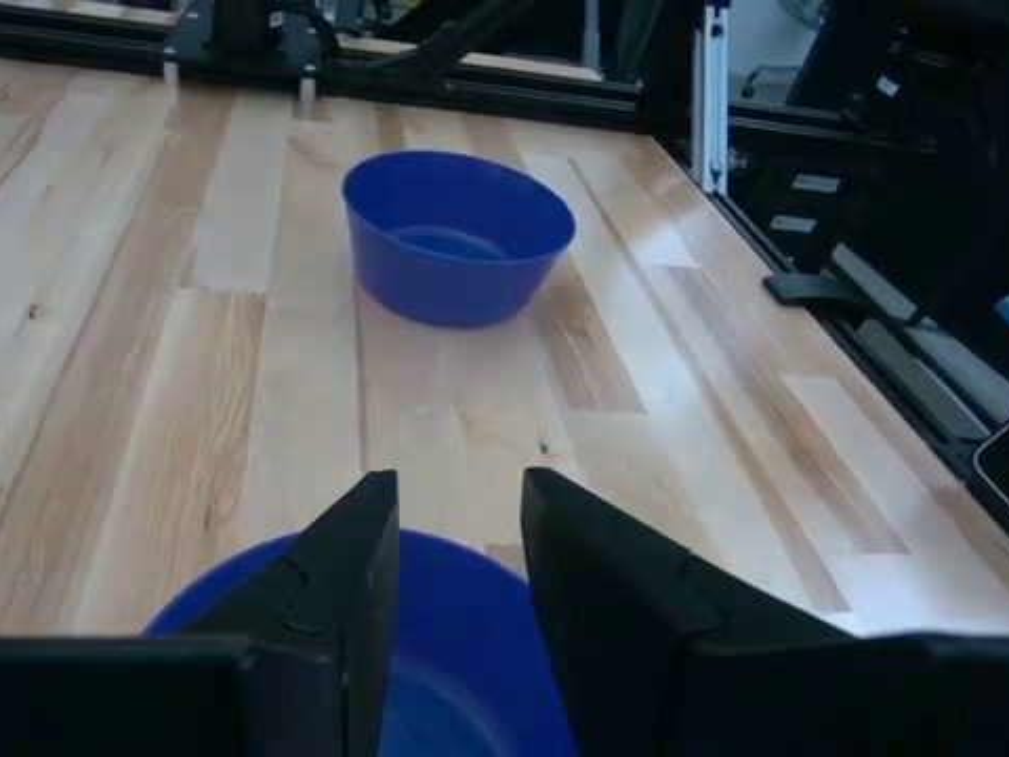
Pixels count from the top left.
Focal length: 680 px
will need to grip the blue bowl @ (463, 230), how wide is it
11.3 cm.

